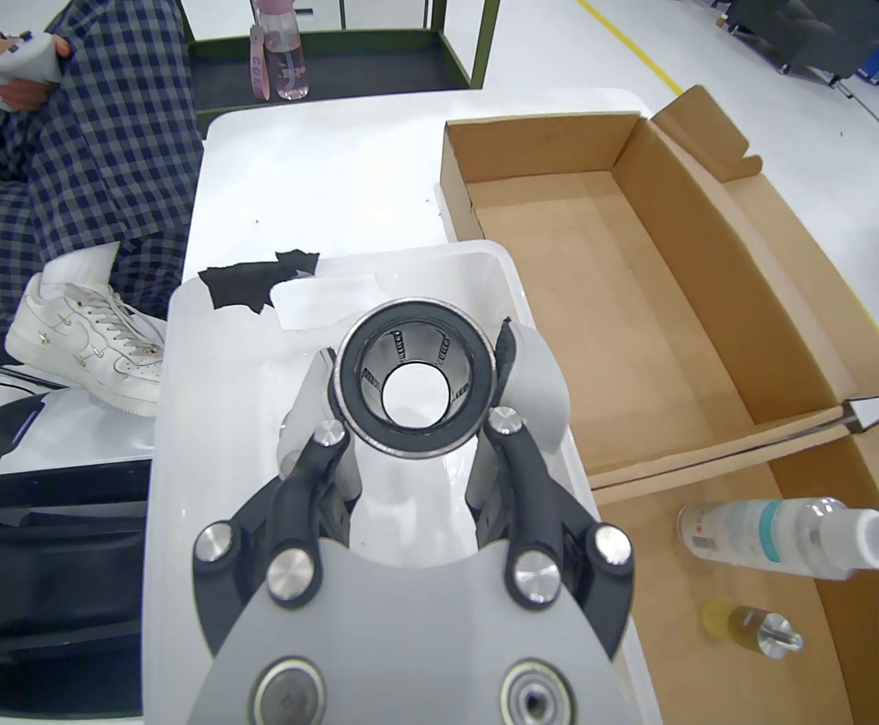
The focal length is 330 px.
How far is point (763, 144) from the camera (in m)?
1.629
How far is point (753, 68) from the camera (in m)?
2.147
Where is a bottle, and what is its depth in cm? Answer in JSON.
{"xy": [276, 18], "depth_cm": 60.2}
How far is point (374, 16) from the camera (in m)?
1.372
